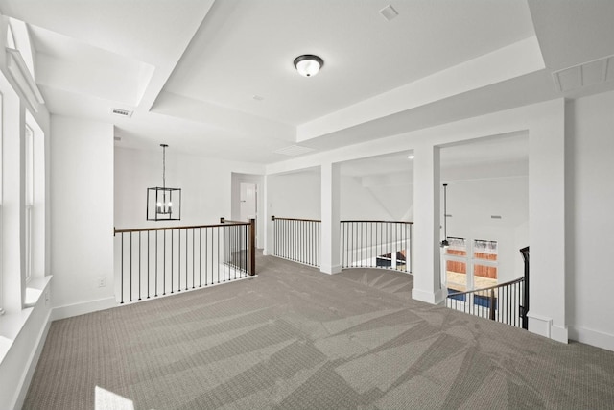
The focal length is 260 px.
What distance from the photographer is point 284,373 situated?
2174 mm

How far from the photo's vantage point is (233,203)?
24.4 feet

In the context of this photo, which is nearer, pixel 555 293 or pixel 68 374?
pixel 68 374

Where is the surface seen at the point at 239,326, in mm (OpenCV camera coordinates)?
(-792, 1427, 3008)

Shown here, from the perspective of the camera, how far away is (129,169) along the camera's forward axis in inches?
208

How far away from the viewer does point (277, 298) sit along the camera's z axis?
393 centimetres

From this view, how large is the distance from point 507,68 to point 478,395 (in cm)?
270

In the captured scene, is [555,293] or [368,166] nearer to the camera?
[555,293]

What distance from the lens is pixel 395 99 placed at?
121 inches

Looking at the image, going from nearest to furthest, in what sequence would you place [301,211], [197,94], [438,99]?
[438,99], [197,94], [301,211]

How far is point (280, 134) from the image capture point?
4328 millimetres

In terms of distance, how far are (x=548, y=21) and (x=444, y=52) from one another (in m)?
0.85

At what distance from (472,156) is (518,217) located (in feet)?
12.6

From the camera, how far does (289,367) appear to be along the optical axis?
226cm

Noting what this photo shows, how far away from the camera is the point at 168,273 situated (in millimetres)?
5805

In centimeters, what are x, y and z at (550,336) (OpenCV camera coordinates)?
(259, 140, 273)

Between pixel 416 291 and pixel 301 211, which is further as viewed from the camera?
pixel 301 211

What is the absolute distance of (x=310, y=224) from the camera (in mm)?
7320

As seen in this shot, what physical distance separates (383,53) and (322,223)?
364 centimetres

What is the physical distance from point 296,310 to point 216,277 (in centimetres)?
349

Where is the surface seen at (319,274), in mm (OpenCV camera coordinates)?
(265, 1413, 5254)

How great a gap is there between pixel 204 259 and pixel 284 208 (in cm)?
282

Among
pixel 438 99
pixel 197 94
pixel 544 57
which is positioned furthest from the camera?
pixel 197 94
